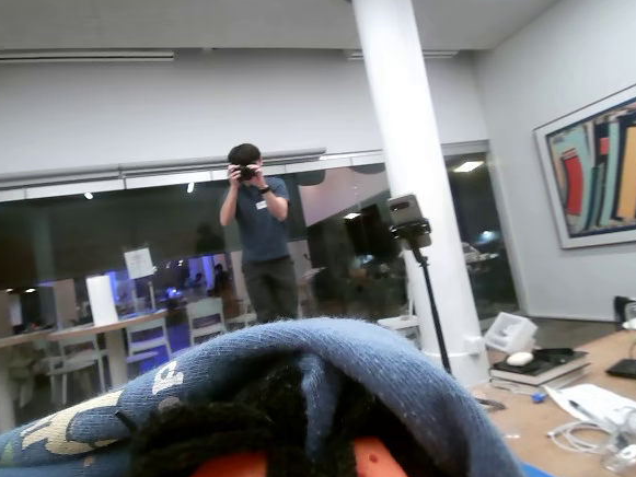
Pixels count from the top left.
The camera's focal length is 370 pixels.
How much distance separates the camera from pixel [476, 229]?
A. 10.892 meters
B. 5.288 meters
B
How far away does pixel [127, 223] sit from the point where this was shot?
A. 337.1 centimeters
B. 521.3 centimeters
A
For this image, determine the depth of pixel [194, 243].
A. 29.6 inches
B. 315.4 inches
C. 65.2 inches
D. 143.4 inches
D
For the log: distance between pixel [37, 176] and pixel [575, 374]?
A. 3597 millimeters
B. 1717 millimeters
A
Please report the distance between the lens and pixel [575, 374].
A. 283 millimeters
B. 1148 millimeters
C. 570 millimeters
B
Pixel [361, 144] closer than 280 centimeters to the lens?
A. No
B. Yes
A
